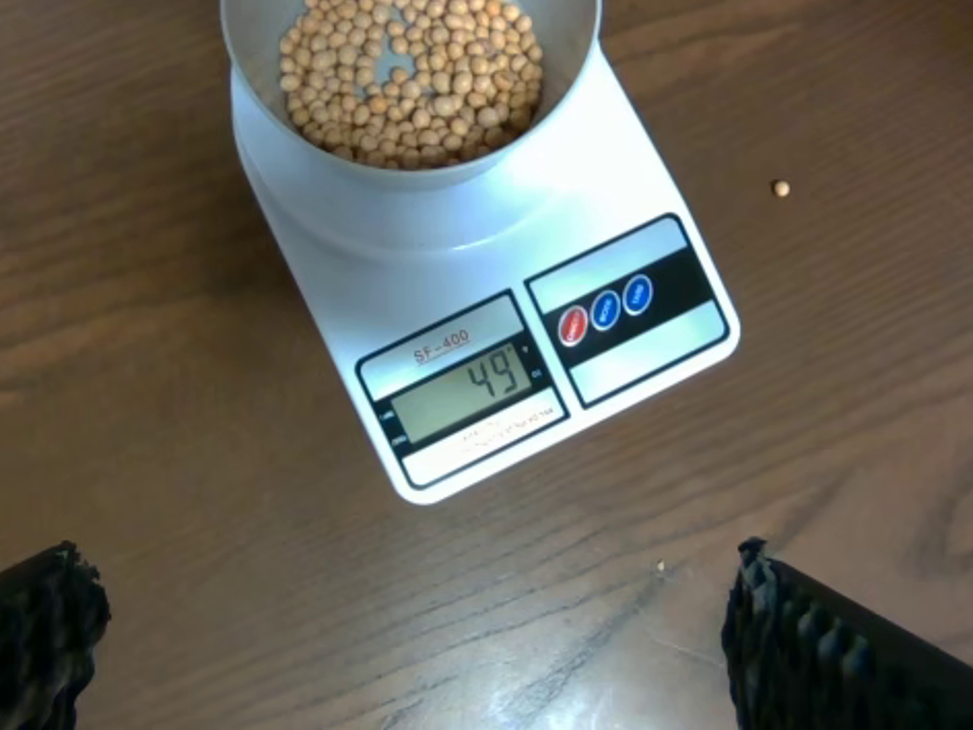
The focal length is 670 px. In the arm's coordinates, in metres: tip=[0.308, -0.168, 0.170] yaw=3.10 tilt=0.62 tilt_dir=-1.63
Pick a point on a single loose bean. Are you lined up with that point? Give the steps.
Single loose bean: at (780, 188)
Going straight down, the gripper lands at: (411, 514)
Gap right in the image ≈ 0.157 m
Gap up in the image ≈ 0.139 m
Image right, in the arm's axes = (cos(yaw), sin(yaw)) = (cos(3.10), sin(3.10)) = (-0.999, 0.042)
Image up, in the arm's axes = (-sin(yaw), cos(yaw)) = (-0.042, -0.999)
Move = gap right · image right + gap up · image up = 0.157 · (-0.999, 0.042) + 0.139 · (-0.042, -0.999) = (-0.163, -0.132) m
Target = tip + move = (0.308, -0.168) + (-0.163, -0.132) = (0.145, -0.300) m
Length of the move = √((-0.163)² + (-0.132)²) = 0.210 m
Lined up (within 0.02 m)? 0.210 ≥ 0.02, so no
